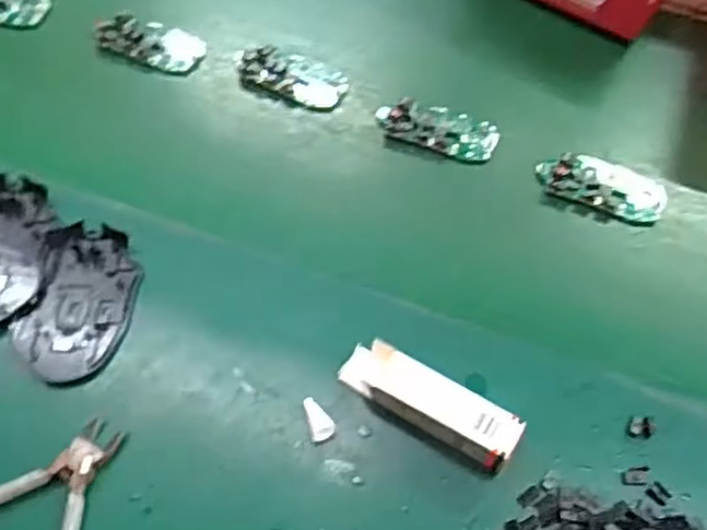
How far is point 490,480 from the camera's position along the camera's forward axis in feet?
1.452

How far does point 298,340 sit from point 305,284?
44 mm

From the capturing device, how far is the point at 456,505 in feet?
1.423

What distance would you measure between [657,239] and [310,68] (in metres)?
0.321

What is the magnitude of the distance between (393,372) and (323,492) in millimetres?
87

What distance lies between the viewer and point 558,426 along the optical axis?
0.465m

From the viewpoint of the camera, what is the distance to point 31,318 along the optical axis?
1.630 feet

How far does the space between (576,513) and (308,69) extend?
1.387 ft

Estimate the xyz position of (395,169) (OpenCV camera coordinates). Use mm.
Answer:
(35, -75, 612)

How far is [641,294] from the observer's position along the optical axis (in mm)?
557

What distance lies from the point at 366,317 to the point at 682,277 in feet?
0.819

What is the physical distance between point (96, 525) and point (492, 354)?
27.6 cm

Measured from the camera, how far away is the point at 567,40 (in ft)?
2.333

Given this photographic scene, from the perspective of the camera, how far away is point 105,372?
47.9 centimetres

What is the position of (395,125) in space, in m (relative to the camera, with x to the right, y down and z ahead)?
(0.035, -0.111, 0.609)

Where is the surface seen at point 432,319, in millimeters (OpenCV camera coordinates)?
(56, 41, 506)

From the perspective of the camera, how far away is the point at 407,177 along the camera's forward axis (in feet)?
2.014

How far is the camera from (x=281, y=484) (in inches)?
17.30
